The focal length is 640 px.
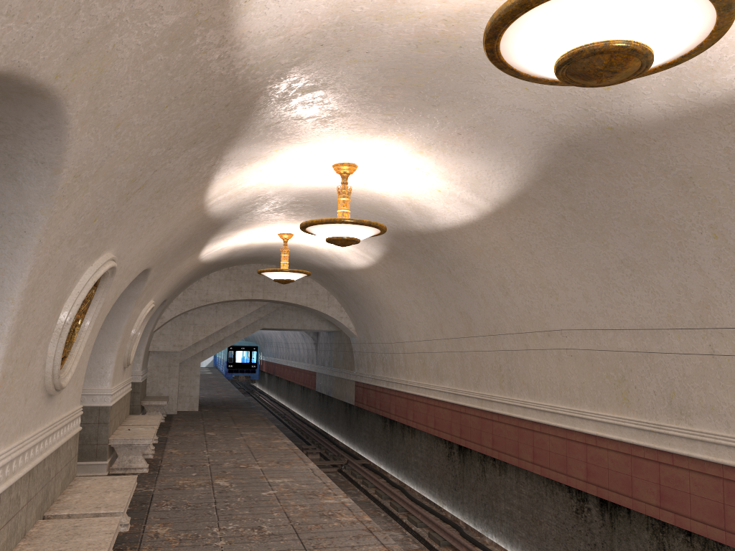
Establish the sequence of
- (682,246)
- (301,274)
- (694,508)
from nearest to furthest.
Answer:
(682,246) < (694,508) < (301,274)

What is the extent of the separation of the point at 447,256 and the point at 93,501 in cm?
571

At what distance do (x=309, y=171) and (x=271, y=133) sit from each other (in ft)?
6.39

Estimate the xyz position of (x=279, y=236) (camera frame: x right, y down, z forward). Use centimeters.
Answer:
(-166, -74, 1201)

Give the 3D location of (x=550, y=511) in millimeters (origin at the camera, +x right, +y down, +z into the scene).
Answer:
(2368, 3066, 8253)

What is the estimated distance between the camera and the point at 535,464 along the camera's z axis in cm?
848

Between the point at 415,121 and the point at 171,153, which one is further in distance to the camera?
the point at 415,121

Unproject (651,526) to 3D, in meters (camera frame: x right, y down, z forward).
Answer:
(2.88, 2.56, 6.47)

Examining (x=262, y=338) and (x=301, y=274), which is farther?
(x=262, y=338)

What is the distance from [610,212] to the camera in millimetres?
5887

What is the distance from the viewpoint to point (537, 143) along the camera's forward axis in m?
5.68

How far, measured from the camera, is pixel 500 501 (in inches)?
376

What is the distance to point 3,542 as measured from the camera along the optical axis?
4.04 m

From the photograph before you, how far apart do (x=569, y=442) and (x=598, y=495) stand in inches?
29.7

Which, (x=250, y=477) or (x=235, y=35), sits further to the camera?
(x=250, y=477)

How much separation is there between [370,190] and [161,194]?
139 inches

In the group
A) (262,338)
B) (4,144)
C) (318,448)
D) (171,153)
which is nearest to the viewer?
(4,144)

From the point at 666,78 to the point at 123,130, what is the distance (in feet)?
11.2

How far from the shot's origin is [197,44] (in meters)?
3.20

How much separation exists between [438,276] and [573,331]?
10.2 ft

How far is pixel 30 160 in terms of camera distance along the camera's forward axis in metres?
3.00

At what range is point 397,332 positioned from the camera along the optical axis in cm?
1376

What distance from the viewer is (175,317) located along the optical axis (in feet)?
54.0
